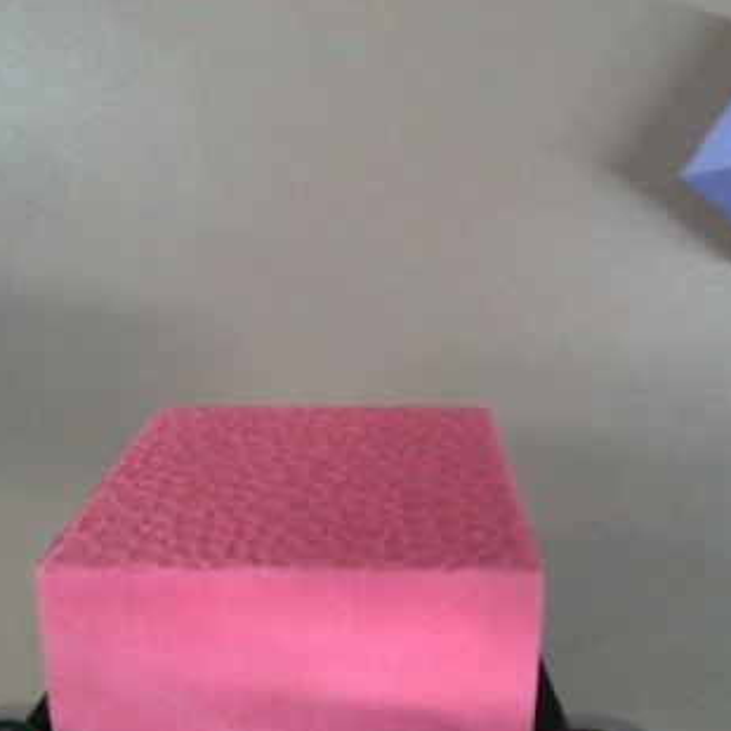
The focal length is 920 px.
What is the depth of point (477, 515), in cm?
12.7
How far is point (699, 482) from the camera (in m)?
0.327
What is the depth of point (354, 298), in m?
0.319
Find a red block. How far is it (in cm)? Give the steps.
Location: (295, 593)
Endpoints: (45, 653), (536, 653)
Apparent size = 536 - 45 = 491 px
Physical size ≈ 6.1 cm
Distance from the camera = focal length × physical size / apparent size = 920 × 6.1 / 491 = 11.4 cm
